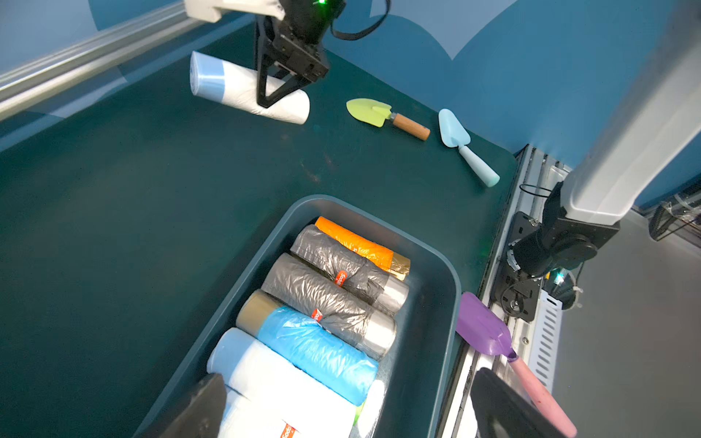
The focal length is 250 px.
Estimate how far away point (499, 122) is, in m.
0.58
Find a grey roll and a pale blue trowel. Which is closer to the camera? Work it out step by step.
Grey roll: at (371, 283), depth ≈ 29.0 cm
Pale blue trowel: at (454, 134), depth ≈ 54.6 cm
Comparison: 29.0 < 54.6
Answer: grey roll
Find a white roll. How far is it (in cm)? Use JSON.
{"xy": [259, 373], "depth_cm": 23.1}
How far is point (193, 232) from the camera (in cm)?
36.2
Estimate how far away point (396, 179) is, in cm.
47.8
